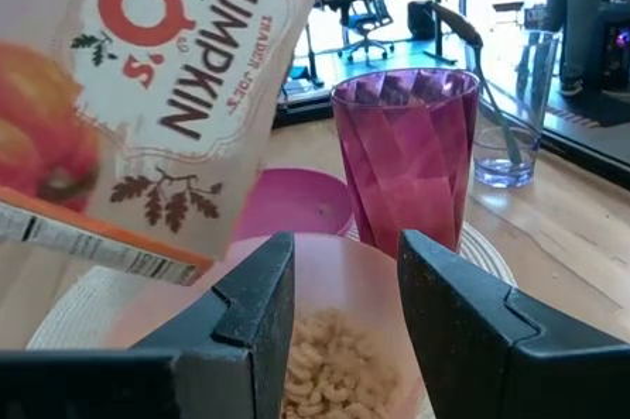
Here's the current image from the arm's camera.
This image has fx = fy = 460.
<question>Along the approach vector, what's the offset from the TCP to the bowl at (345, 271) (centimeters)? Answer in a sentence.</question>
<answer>Looking down the gripper's axis, the fingertips are behind the bowl at (345, 271) by 15 centimetres.</answer>
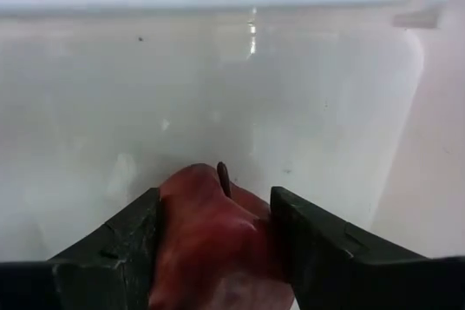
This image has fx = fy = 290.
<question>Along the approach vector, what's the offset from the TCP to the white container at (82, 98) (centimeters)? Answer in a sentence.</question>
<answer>Looking down the gripper's axis, the fingertips are behind the white container at (82, 98) by 2 centimetres.</answer>
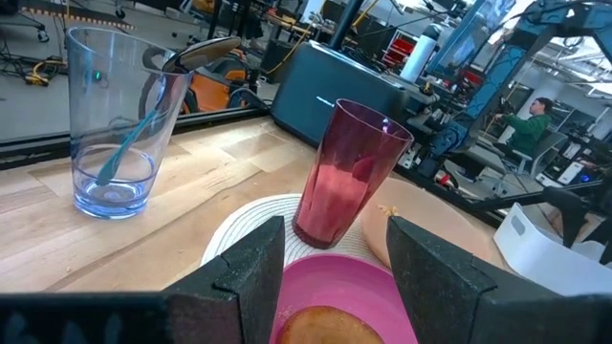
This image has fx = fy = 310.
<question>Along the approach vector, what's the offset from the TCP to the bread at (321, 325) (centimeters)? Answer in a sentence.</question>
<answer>Looking down the gripper's axis, the fingertips are behind the bread at (321, 325) by 10 centimetres.</answer>
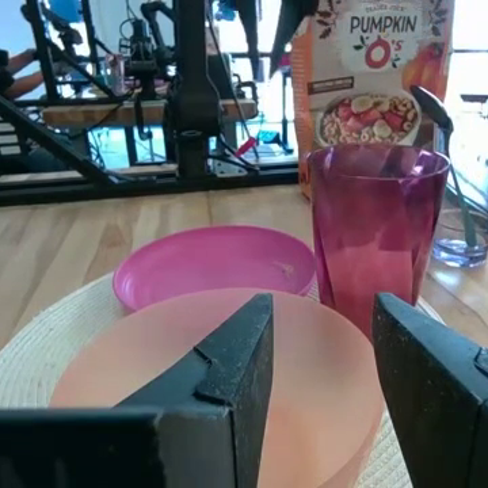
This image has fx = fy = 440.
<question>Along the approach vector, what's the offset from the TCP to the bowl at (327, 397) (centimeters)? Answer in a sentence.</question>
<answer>Looking down the gripper's axis, the fingertips are behind the bowl at (327, 397) by 12 centimetres.</answer>
